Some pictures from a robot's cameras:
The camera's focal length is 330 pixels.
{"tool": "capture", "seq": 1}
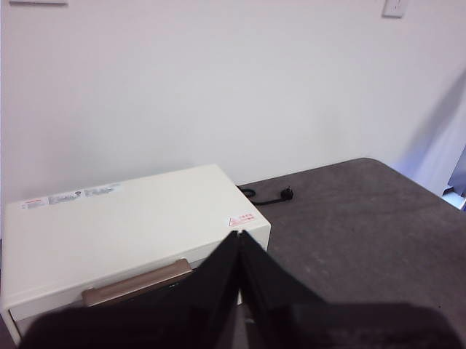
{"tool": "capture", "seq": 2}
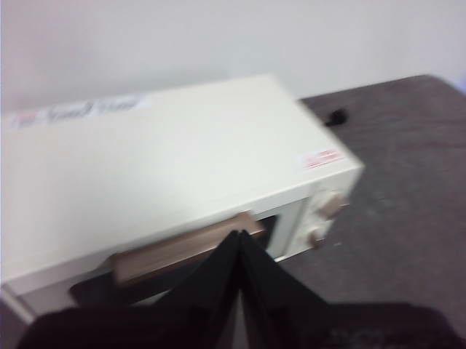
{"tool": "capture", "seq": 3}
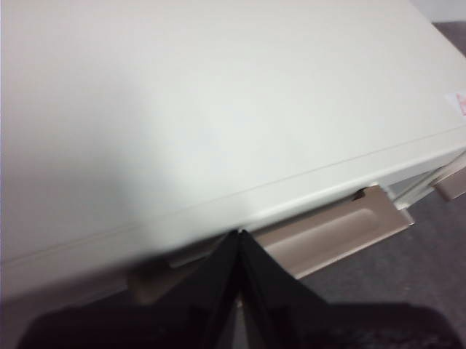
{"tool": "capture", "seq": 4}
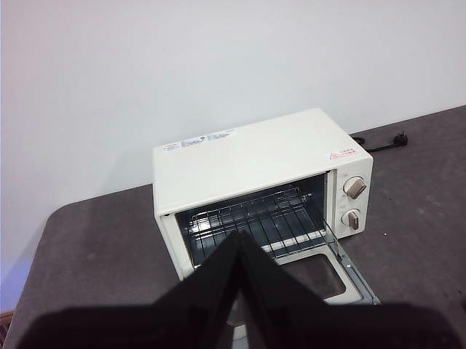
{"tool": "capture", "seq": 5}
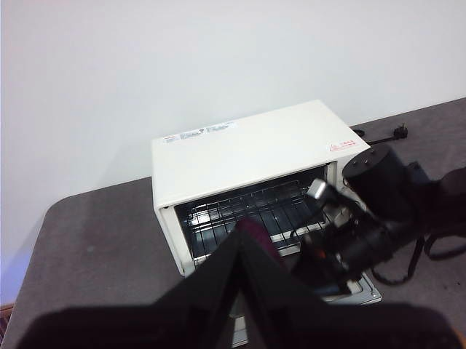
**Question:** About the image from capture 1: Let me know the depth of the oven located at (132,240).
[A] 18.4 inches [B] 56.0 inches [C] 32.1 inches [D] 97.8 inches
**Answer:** A

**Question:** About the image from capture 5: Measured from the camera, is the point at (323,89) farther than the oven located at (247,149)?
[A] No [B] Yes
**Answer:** B

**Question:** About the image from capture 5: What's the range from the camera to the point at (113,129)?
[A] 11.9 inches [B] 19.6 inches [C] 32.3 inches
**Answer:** C

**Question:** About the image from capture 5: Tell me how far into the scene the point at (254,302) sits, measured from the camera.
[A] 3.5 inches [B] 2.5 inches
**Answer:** A

